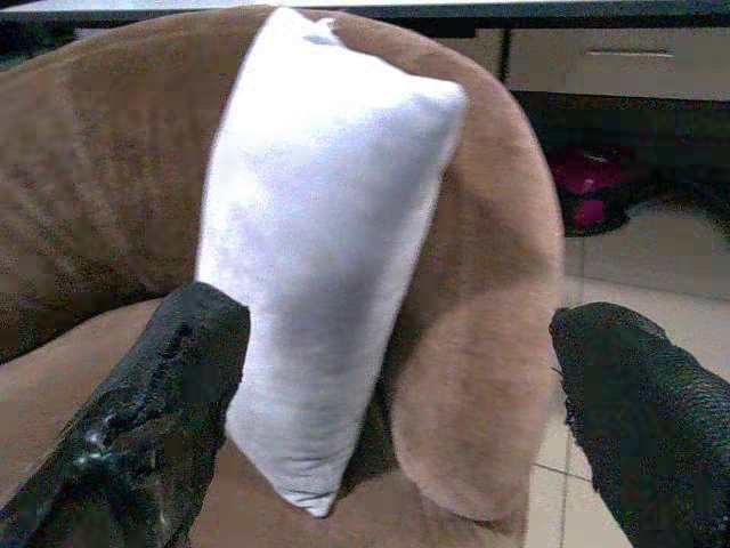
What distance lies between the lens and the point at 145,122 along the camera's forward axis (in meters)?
0.614

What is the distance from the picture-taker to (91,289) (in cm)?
69.5

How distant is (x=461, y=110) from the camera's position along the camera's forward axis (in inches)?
9.90

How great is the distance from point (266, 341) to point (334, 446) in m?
0.129

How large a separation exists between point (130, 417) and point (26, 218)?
0.712 meters

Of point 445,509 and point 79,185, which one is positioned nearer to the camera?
point 445,509

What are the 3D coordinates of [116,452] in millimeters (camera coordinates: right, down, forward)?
(-31, 23, 57)

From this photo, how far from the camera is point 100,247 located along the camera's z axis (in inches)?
26.47

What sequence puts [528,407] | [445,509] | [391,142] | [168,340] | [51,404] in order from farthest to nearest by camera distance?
[51,404]
[445,509]
[528,407]
[391,142]
[168,340]

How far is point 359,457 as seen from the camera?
0.489 meters

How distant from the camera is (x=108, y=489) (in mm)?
57

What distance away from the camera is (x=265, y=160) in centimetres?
31.0

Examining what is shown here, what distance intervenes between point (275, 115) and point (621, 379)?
0.907 feet

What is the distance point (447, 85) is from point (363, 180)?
7.0 centimetres

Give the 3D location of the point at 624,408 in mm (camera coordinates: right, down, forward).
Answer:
(42, 23, 76)

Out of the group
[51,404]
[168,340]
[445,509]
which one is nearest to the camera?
[168,340]

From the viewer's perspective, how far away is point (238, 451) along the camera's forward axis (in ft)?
1.620

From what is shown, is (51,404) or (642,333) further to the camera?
(51,404)

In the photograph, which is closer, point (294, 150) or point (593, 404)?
point (593, 404)

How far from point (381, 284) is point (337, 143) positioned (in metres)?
0.102

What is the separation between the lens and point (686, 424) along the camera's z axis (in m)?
0.063

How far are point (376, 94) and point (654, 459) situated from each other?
0.233 metres

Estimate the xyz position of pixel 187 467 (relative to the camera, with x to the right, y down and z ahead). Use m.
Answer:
(-0.026, 0.029, 0.068)
